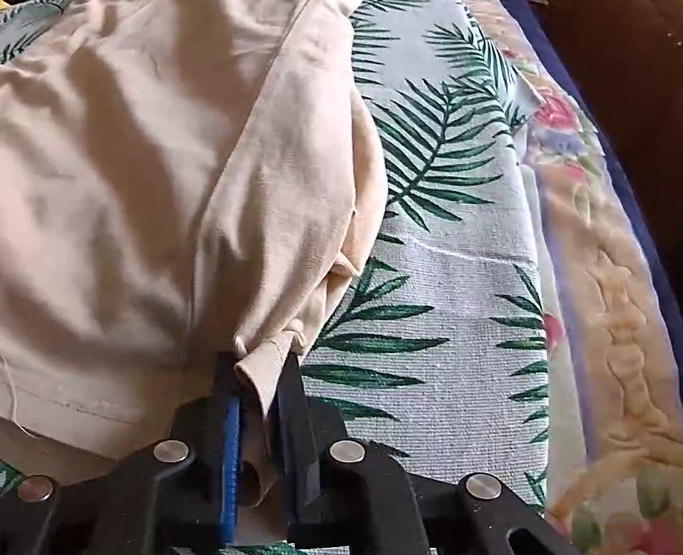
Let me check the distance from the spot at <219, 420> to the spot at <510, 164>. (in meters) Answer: 0.170 meters
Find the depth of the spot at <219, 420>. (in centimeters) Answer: 8.8 centimeters
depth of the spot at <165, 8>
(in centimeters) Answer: 23.6 centimeters
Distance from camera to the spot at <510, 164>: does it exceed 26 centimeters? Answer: no
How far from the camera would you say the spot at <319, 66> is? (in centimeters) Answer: 17.0 centimeters
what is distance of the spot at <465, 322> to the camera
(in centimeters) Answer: 14.6 centimeters
